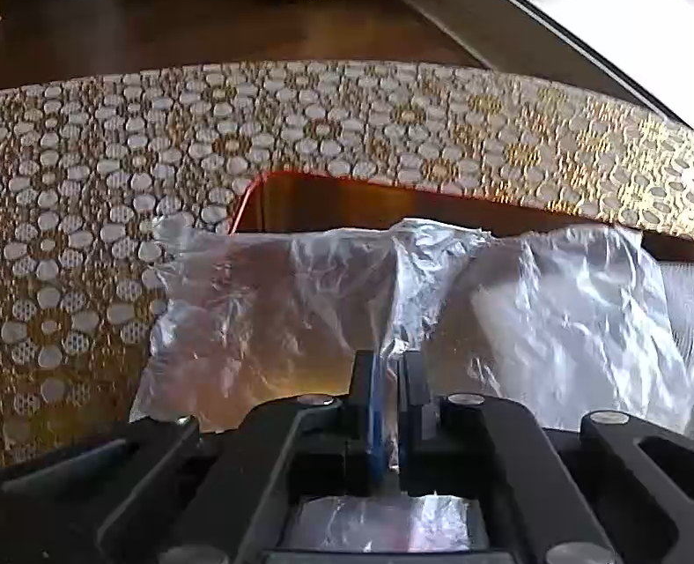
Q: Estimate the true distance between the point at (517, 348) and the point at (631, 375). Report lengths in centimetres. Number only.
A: 3.2
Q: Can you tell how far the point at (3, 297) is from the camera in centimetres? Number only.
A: 26.5
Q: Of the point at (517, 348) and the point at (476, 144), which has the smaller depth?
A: point at (517, 348)
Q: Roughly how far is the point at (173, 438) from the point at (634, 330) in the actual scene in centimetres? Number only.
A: 12.5
